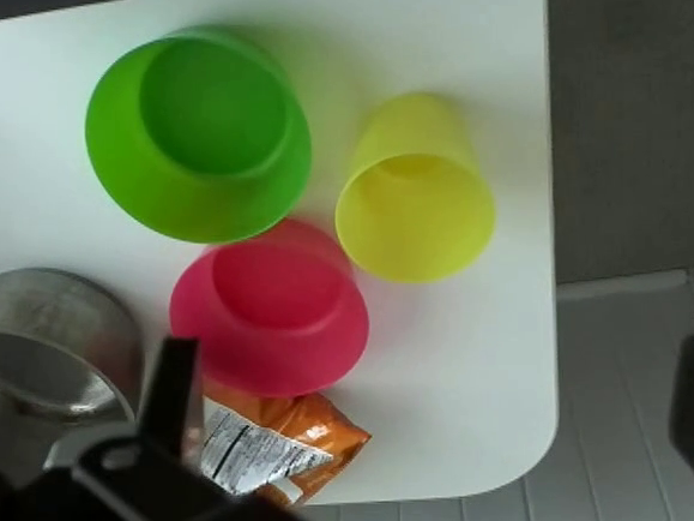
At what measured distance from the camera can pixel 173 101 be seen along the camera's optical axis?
1.593 ft

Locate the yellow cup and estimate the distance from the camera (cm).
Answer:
[418, 193], 50.4 cm

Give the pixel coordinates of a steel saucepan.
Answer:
(29, 360)

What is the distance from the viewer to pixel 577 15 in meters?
1.227

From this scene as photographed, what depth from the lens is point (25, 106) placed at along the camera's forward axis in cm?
49.0

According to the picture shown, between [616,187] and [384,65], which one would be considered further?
[616,187]

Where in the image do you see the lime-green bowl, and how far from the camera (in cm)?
(210, 131), 49.5 cm

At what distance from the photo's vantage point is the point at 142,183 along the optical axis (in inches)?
19.08

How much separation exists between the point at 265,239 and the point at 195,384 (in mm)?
377

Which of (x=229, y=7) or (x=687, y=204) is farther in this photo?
(x=687, y=204)

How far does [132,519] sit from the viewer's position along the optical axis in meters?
0.101

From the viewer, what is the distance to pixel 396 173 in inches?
19.99

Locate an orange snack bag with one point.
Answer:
(294, 444)

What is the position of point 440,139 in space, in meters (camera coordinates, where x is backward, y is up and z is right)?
(-0.438, 0.059, 0.045)

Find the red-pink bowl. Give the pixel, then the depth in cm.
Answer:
(282, 312), 55.8 cm

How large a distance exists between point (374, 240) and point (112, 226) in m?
0.176

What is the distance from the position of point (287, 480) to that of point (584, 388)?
0.747 m

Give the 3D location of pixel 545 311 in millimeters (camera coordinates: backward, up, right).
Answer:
(-561, -32, 123)

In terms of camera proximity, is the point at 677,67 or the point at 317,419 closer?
the point at 317,419

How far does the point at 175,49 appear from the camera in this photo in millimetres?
467

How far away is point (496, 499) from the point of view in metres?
1.078

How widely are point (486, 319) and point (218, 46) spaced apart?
0.789 ft
